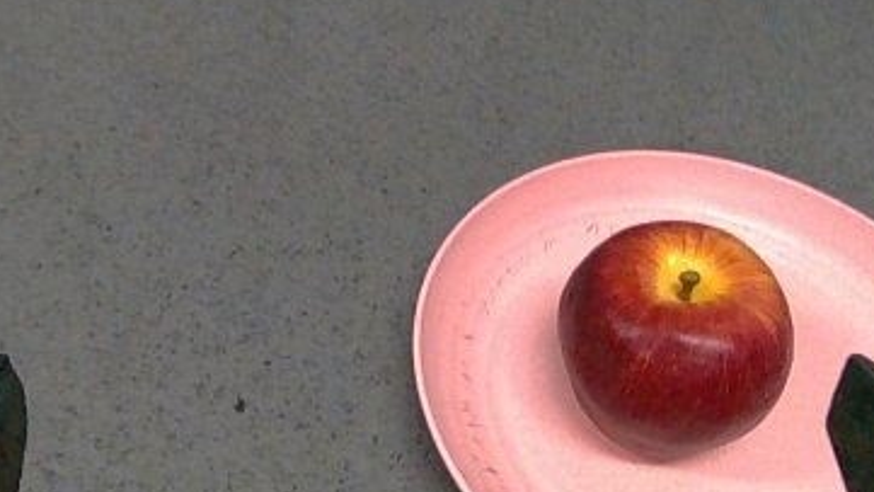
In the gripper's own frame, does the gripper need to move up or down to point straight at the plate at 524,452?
Down.
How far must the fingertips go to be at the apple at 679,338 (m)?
0.237 m.
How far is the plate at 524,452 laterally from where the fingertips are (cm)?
Right: 6.3 cm.
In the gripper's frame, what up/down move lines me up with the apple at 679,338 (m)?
Down: 0.125 m.
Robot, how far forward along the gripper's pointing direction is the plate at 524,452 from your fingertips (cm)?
18.7 cm.
